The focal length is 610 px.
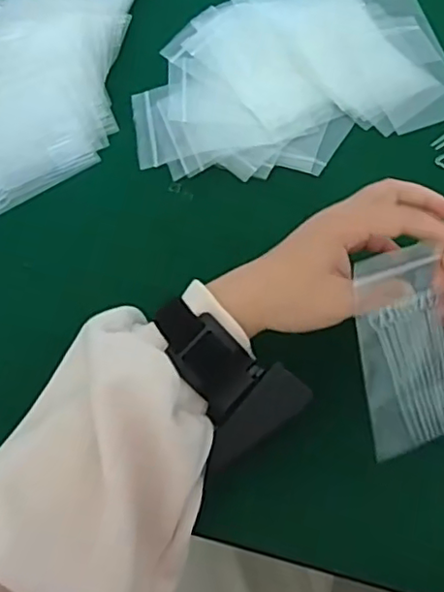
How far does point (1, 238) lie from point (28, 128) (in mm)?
97

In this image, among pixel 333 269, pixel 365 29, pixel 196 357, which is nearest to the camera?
pixel 333 269

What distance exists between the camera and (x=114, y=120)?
526 mm

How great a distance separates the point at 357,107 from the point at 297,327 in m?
0.231

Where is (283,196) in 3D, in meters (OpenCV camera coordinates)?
(0.049, -0.081, 0.475)

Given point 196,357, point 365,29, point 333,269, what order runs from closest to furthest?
point 333,269 < point 196,357 < point 365,29

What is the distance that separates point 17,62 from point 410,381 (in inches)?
16.63

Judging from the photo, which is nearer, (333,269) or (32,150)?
(333,269)

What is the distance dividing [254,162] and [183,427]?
22.8cm

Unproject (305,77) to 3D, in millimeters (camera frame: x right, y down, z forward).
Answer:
(73, -192, 507)

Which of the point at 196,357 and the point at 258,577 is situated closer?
the point at 196,357

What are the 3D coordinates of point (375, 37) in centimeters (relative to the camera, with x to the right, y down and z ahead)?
(14.1, -23.8, 52.1)

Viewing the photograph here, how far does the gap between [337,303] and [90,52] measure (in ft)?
1.134

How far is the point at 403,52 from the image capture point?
515 millimetres

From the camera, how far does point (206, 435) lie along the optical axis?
361 millimetres

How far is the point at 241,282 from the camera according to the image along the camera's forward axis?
0.369 m

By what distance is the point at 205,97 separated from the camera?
0.501 meters

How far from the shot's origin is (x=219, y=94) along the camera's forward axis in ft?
1.648

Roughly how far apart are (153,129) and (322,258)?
0.219 metres

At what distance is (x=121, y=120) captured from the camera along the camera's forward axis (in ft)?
1.728

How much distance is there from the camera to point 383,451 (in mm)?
377

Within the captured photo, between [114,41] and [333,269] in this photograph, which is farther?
[114,41]

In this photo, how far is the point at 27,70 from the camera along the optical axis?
0.528 meters
